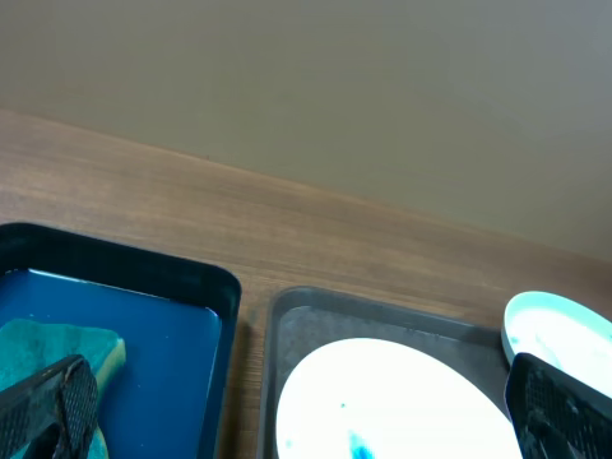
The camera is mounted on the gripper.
> I need to center on the white plate at (x=389, y=398). Shift left or right? Reply in plain English.
The side of the gripper that the white plate at (x=389, y=398) is on is the right.
> how far forward along the tool axis is the white plate at (x=389, y=398) relative to the finger tips
Reply in plain English.
The forward distance from the fingertips along the tool axis to the white plate at (x=389, y=398) is 16.0 cm.
> With 21 cm more along my pointing direction, would I still be short of the sponge at (x=21, y=355)? Answer yes or no.
No
> The sponge at (x=21, y=355) - right of the hand or not? Answer yes or no.
No
